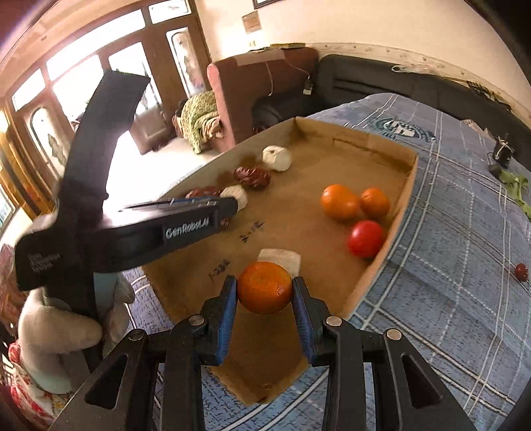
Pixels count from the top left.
The orange near 264,283 has a width of 3.1 cm.
The orange near 264,283 is at a depth of 10.6 cm.
Measured from the camera, the blue plaid cloth near 419,286 is 12.9 cm away.
